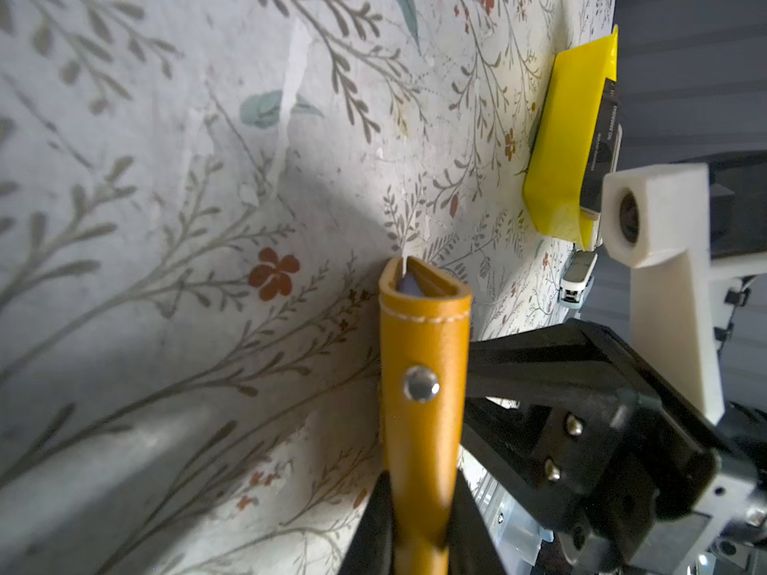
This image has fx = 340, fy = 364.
what correction lines the end effector up with the bright yellow tray at [558, 139]? horizontal and vertical
Answer in m. Roughly 0.10 m right and 0.07 m up.
I need to point straight at the credit cards at [604, 148]. How much left/right, how much up/down? Answer in m. Shift 0.14 m right and 0.07 m up.
Forward gap along the gripper's axis between gripper tips and the bright yellow tray at [558, 139]? Answer in m. Roughly 0.20 m.
